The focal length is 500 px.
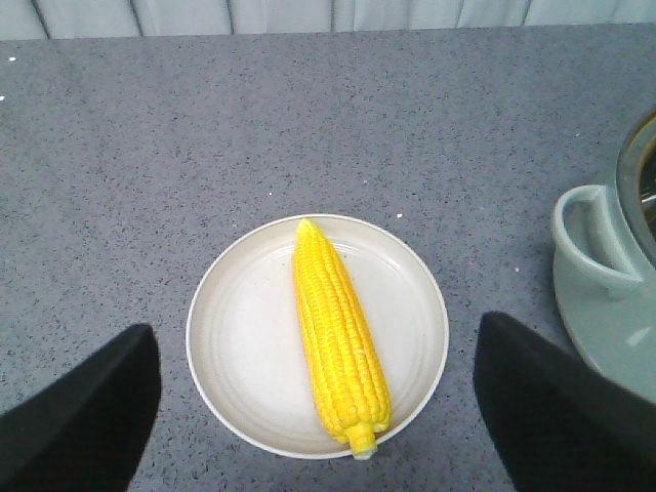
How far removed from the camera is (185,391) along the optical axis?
379 mm

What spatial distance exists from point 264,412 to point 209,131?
30.9 centimetres

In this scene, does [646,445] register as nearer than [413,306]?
Yes

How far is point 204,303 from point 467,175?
0.277 metres

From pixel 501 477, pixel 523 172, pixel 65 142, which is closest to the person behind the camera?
pixel 501 477

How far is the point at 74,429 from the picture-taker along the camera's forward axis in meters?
0.079

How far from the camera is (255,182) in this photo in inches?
19.68

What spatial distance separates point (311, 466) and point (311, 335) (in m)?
0.087

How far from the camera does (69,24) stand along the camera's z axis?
0.649 meters

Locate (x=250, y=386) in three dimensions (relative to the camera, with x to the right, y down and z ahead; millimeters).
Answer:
(-46, 117, 372)

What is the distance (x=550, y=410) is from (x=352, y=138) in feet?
1.507

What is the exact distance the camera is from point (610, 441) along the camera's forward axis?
0.071 m

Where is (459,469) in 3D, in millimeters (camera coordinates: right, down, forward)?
(98, 162, 341)

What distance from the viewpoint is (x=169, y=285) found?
0.433 meters

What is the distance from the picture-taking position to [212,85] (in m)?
0.592

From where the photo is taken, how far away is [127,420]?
0.324 ft

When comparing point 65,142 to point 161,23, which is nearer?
point 65,142

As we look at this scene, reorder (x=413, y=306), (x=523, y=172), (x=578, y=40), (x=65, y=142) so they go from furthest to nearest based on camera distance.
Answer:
1. (x=578, y=40)
2. (x=65, y=142)
3. (x=523, y=172)
4. (x=413, y=306)

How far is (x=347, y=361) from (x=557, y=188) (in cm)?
28.0

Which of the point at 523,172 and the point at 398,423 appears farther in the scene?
the point at 523,172

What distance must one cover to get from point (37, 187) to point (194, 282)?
206mm

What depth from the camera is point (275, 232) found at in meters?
0.437

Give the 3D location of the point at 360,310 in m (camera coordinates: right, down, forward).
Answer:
(0.035, 0.062, 0.377)
